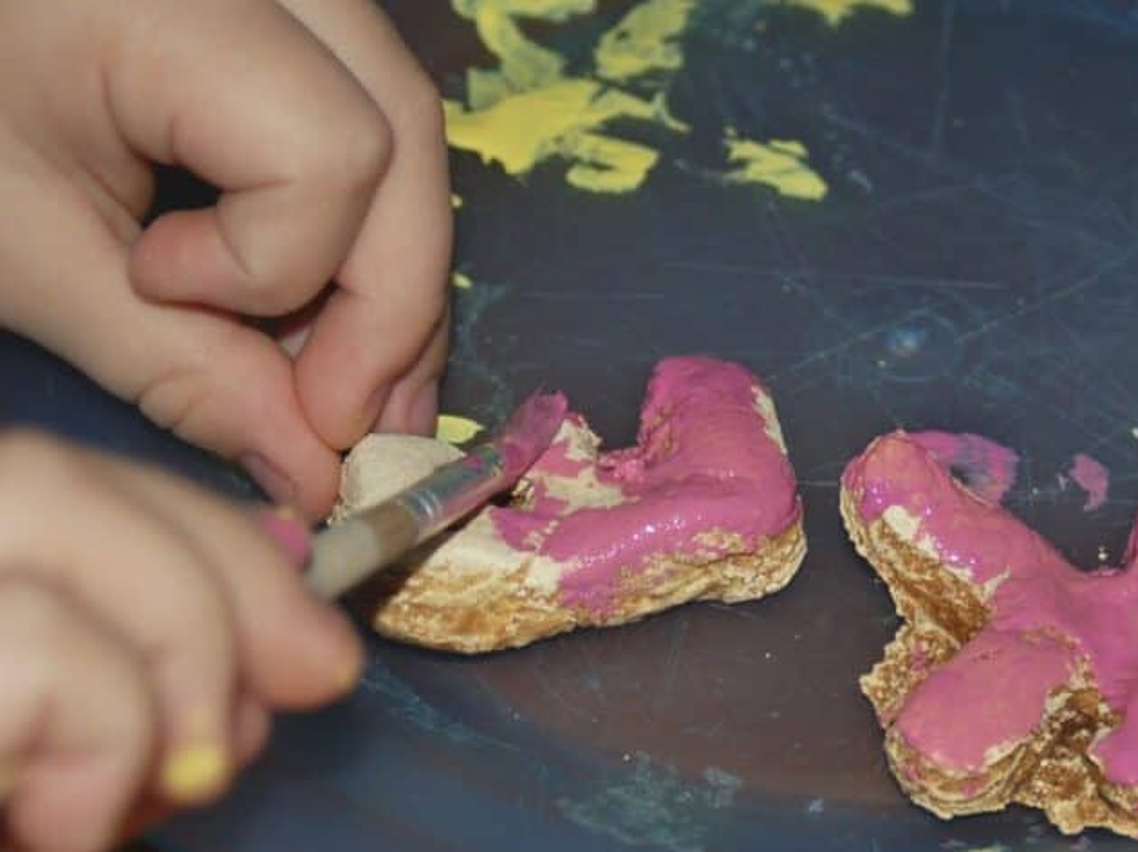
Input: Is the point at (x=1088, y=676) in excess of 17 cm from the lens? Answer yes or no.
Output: Yes
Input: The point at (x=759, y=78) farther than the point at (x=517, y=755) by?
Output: Roughly 5.5 cm
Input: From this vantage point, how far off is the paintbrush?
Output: Roughly 26.9 cm
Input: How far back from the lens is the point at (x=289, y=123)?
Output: Roughly 26.2 cm
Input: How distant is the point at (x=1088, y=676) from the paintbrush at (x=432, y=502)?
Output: Roughly 5.4 cm
